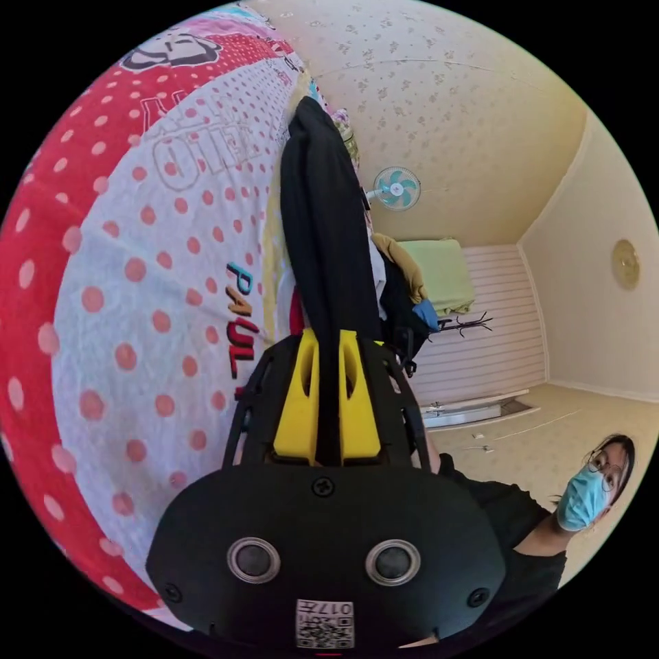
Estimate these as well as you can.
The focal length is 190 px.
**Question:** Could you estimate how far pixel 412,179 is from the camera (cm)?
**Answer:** 118.7 centimetres

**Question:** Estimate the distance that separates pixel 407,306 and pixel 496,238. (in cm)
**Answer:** 279.8 centimetres

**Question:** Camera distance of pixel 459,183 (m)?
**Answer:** 1.342 metres

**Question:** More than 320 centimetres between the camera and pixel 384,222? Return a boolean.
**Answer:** False

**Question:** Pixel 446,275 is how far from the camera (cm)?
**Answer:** 221.1 centimetres

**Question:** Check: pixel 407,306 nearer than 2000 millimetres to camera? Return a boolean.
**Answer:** True

